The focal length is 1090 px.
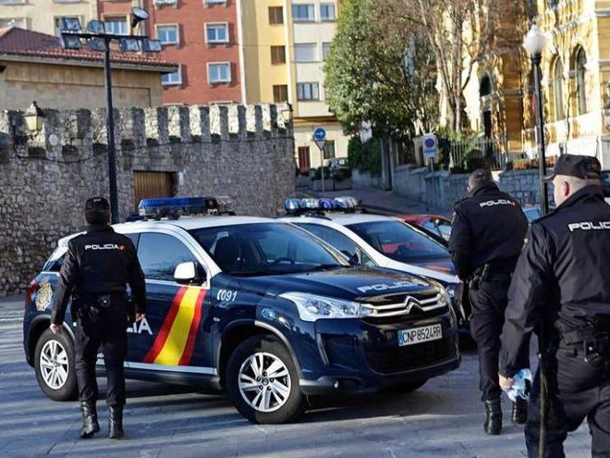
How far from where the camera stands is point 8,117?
27.2m

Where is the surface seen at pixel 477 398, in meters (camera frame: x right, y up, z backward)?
(1.52, -1.49, -9.60)

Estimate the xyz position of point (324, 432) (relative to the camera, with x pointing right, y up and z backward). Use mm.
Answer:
(153, -1566, -8398)

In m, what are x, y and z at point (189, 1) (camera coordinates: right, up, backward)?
(-7.28, 14.27, -68.46)

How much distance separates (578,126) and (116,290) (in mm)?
33597

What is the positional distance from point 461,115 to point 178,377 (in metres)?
36.9

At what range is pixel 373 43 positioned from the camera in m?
46.4

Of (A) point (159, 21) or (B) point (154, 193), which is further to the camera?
(A) point (159, 21)

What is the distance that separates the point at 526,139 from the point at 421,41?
585cm

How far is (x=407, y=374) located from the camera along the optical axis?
843cm

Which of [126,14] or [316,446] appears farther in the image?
[126,14]

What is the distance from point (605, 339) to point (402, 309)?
11.6ft

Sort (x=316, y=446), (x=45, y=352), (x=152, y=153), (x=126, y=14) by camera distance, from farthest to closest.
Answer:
1. (x=126, y=14)
2. (x=152, y=153)
3. (x=45, y=352)
4. (x=316, y=446)

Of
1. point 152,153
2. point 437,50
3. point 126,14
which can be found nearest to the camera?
point 152,153

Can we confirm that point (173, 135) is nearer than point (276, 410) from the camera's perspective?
No

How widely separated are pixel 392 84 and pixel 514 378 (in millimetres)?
41742

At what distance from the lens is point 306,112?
7262cm

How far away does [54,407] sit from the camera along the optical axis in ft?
33.5

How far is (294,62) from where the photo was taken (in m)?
71.6

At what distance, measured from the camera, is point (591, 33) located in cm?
3782

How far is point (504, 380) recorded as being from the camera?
5380 millimetres

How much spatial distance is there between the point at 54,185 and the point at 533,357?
768 inches

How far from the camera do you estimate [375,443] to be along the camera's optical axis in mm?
7944
